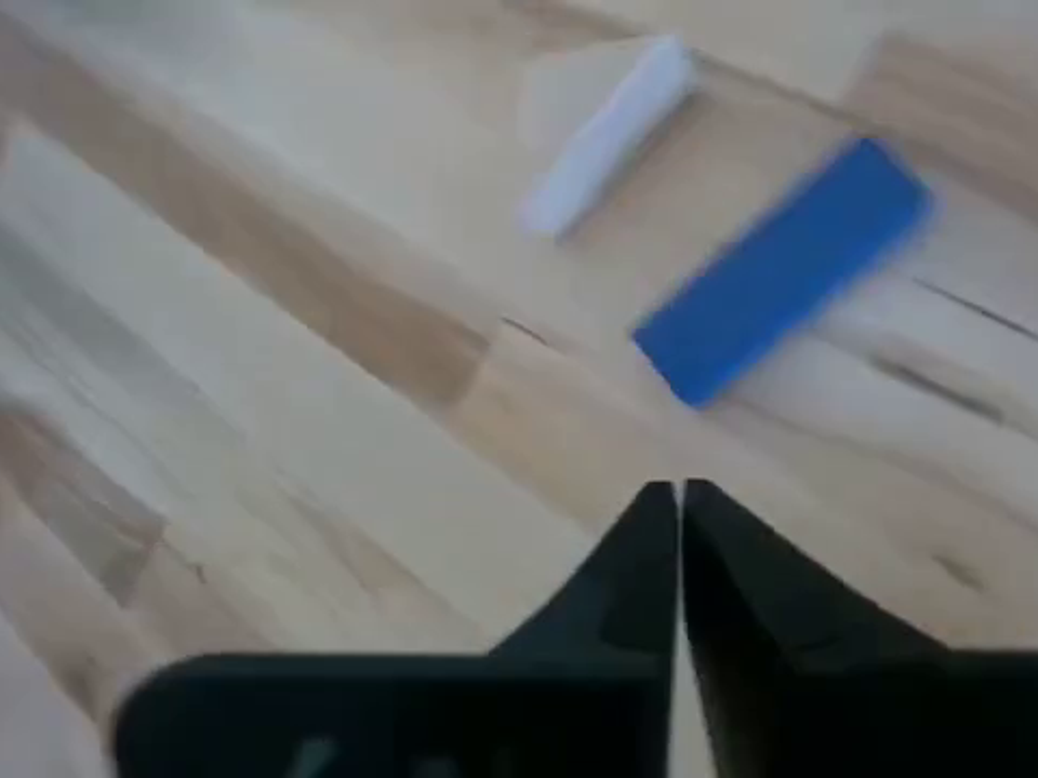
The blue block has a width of 2.6 cm.
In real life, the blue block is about 7.4 cm long.
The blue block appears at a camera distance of 16.5 cm.
